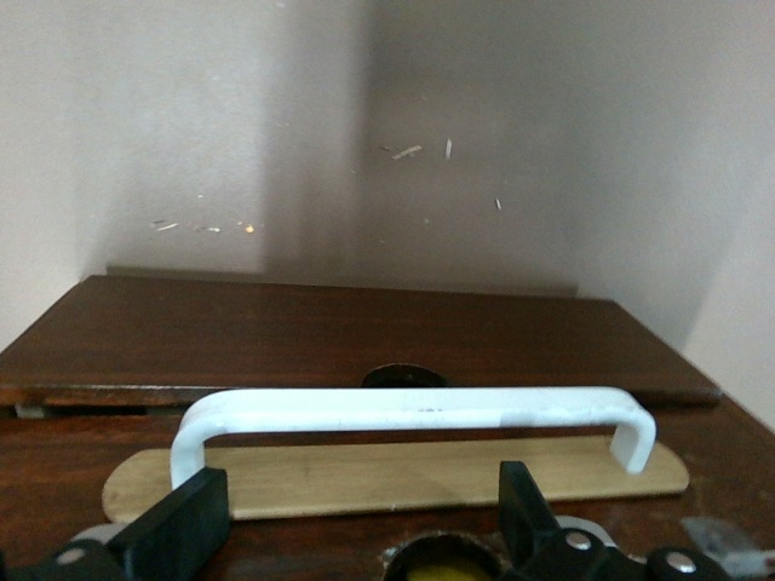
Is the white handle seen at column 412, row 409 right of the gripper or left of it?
Right.

